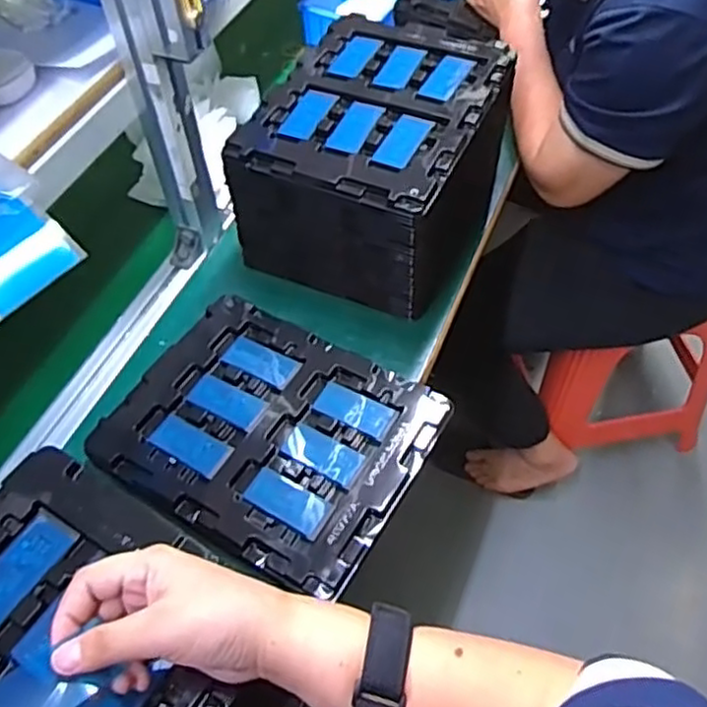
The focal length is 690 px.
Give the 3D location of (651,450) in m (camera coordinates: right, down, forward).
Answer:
(0.628, 0.204, 1.460)

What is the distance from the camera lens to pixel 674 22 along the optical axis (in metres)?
0.675

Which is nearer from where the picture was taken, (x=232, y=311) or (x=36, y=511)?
(x=36, y=511)

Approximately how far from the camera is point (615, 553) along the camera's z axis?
1417 mm

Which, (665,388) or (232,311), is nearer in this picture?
(232,311)

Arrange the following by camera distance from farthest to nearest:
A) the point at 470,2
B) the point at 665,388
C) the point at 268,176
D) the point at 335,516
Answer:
the point at 665,388
the point at 470,2
the point at 268,176
the point at 335,516

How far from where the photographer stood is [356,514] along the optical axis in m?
0.591

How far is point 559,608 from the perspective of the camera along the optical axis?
1393mm

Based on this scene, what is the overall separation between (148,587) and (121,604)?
0.087 feet

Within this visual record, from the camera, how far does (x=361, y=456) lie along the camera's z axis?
63.4 centimetres

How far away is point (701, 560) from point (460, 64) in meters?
1.125

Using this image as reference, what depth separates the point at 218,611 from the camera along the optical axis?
36.1 centimetres

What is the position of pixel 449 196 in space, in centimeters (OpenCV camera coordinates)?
(11.2, -18.3, 80.7)

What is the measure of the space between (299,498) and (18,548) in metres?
0.227

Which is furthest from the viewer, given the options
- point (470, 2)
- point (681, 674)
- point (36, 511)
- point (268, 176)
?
point (681, 674)

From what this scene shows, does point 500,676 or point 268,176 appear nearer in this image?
point 500,676

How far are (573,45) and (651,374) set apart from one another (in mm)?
982

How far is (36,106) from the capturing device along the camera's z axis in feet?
2.057

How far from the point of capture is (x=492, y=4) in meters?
0.930

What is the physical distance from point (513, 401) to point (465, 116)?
2.441ft

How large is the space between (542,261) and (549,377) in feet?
1.005

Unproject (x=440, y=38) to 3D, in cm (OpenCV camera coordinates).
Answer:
(9.9, -35.7, 78.6)

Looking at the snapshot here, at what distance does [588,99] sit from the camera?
76.3 centimetres
